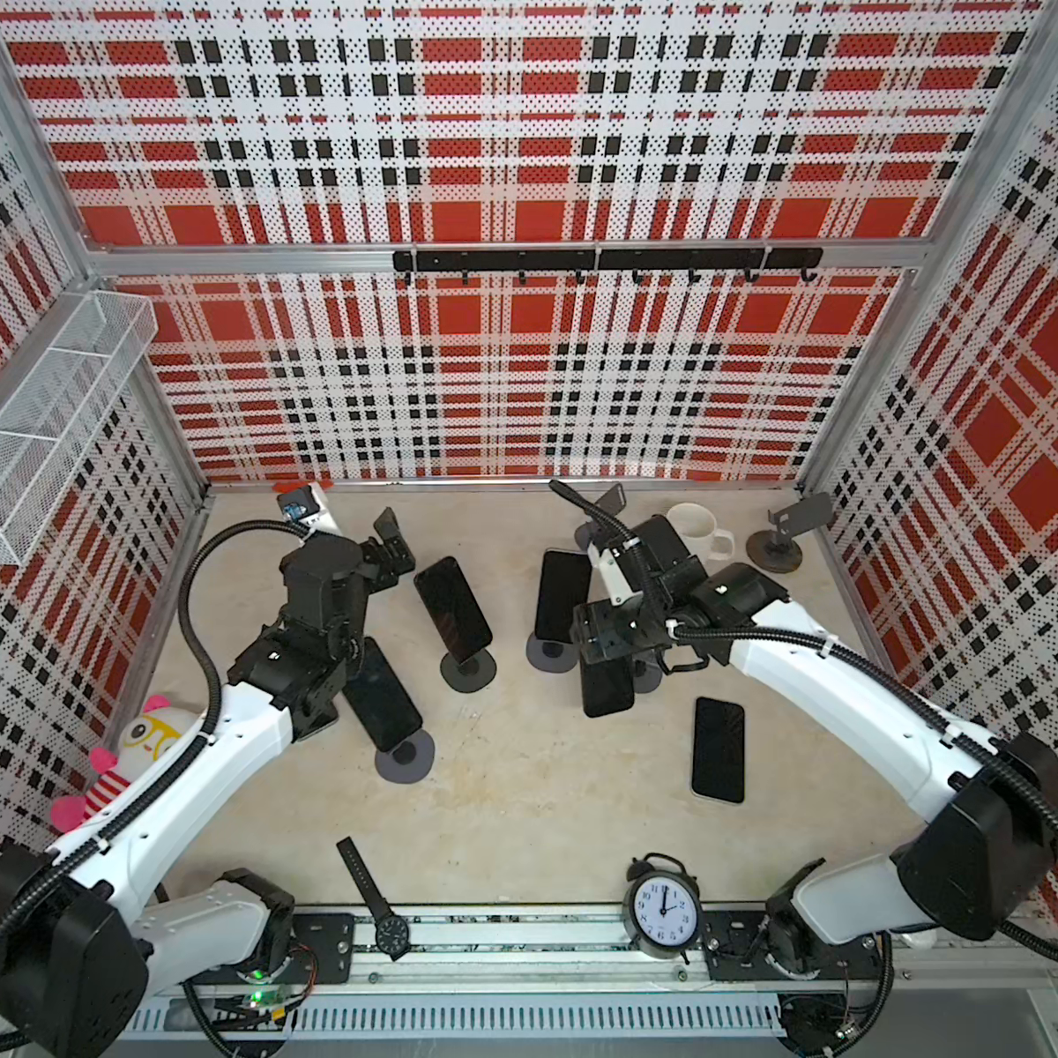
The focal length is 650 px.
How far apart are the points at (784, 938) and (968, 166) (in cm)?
95.5
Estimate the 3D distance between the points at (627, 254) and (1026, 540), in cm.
62.1
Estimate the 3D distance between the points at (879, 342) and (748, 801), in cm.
73.3
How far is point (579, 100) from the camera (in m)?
0.78
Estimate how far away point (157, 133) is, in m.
0.80
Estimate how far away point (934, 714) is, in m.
0.46
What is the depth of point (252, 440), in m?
1.19
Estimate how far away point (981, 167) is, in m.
0.81
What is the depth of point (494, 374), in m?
1.10
